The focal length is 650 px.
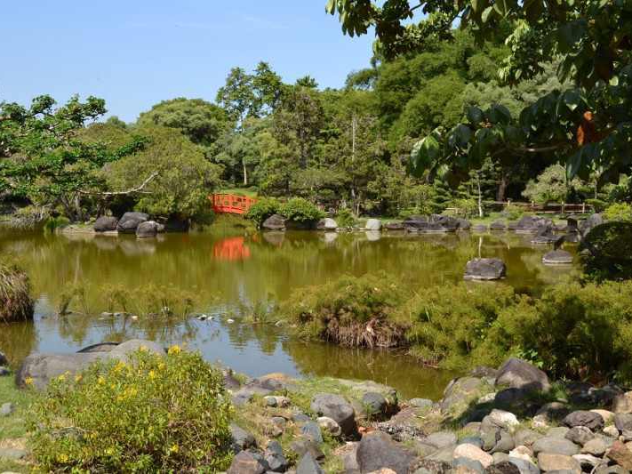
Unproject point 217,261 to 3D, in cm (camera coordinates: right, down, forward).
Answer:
(-325, 79, 2144)

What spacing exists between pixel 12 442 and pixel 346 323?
22.0 feet

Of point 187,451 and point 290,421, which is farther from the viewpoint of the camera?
point 290,421

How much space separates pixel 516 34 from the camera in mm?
9762

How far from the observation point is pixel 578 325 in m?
7.75

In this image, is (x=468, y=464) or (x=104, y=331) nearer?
(x=468, y=464)

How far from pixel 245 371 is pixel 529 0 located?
721 cm

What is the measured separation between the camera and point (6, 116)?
873cm

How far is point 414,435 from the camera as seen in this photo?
19.8 feet

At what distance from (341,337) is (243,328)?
82.6 inches

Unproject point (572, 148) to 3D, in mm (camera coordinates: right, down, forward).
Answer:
(1641, -562, 4175)

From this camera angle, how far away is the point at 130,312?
12.9 meters

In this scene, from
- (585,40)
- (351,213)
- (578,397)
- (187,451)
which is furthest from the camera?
(351,213)

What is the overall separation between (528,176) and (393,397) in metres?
33.1

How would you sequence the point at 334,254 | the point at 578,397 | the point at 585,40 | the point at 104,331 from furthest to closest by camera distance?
the point at 334,254
the point at 104,331
the point at 578,397
the point at 585,40

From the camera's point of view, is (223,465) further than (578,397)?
No

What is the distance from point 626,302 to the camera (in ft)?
25.5

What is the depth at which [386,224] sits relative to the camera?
1340 inches

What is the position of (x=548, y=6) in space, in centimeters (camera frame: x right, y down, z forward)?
(134, -133, 377)

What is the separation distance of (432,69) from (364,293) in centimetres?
3771

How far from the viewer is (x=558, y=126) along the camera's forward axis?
4213 mm

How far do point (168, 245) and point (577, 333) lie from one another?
21.1m

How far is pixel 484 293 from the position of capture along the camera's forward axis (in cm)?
962
